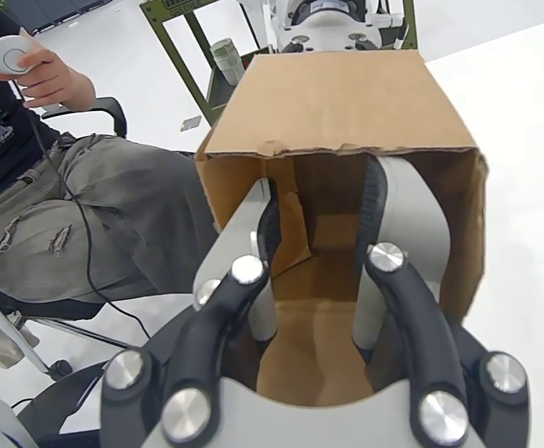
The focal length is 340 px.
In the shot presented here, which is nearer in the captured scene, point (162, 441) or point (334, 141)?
point (162, 441)

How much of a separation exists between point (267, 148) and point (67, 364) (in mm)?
1338

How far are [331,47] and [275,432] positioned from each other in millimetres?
217

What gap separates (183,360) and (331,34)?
226mm

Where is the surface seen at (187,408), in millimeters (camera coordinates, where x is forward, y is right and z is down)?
(65, -15, 32)

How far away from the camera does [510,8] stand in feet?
5.292

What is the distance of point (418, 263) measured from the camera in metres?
0.088

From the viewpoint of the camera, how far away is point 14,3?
152.04 inches

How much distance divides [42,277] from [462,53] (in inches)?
32.22

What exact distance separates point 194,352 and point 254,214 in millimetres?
42

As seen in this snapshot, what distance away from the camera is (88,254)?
637 millimetres

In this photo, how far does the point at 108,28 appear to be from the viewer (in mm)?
3724

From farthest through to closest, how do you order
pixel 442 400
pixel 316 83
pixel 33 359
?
pixel 33 359 → pixel 316 83 → pixel 442 400

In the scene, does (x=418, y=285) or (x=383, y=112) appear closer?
(x=418, y=285)

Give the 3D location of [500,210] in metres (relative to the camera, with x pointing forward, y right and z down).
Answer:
(0.308, 0.223, -0.011)

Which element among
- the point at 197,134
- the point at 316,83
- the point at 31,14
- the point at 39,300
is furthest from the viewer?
the point at 31,14

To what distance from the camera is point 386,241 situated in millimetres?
88

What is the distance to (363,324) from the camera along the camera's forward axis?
0.292 ft

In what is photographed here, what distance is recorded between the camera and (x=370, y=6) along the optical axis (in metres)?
0.266

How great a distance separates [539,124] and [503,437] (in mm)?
418

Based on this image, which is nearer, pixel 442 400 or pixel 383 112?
pixel 442 400

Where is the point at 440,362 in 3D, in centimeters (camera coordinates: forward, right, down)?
(6.4, 3.2, 2.7)

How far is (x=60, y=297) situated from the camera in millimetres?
698
